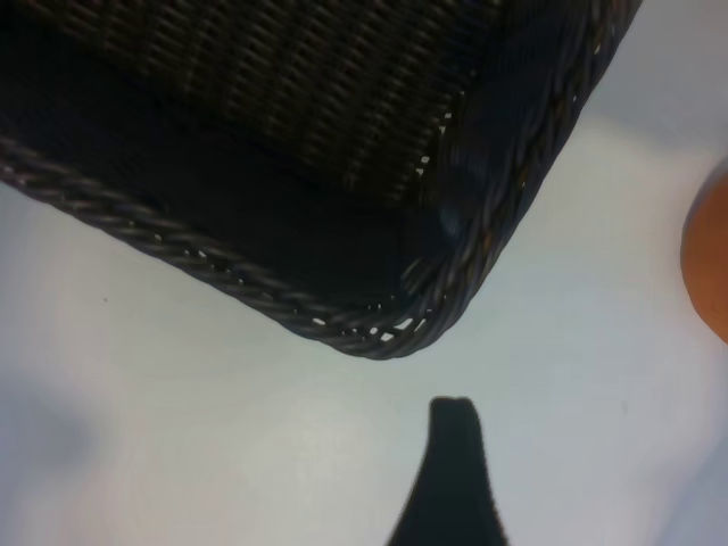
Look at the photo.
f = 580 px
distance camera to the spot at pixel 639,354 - 30 cm
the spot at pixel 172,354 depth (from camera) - 32 cm
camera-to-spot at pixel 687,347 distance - 30 cm
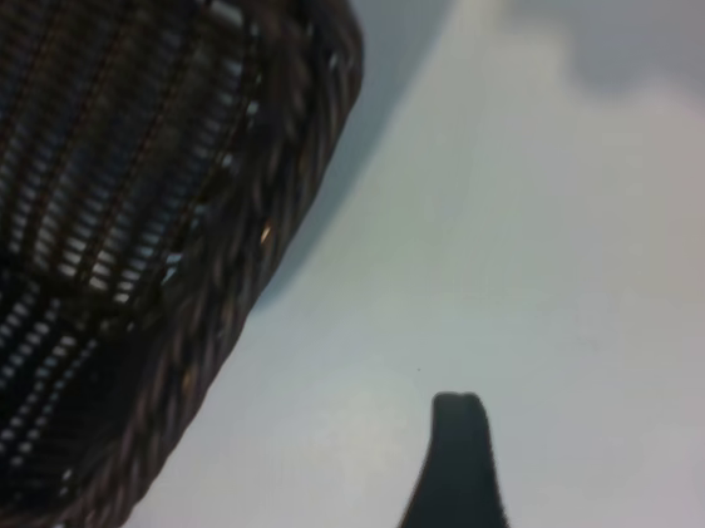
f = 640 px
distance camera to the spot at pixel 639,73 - 28 cm
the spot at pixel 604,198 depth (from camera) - 29 cm
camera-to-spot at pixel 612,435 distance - 30 cm
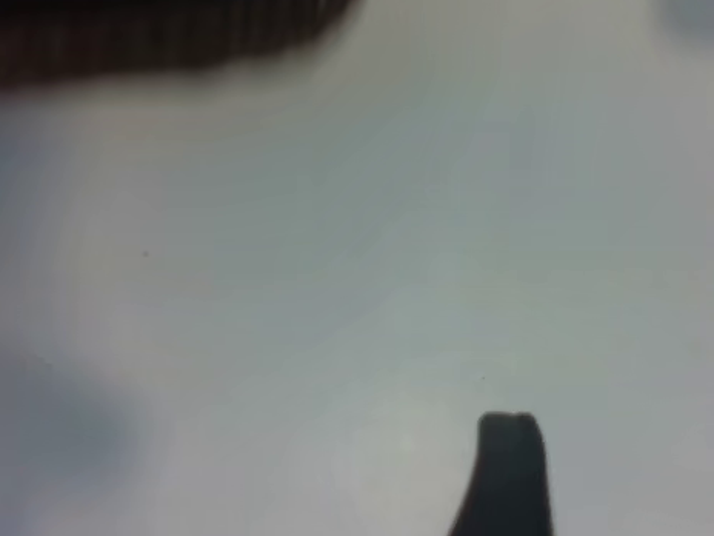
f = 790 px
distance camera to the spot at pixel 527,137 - 30 cm
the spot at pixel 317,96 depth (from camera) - 31 cm
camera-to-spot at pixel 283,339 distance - 33 cm
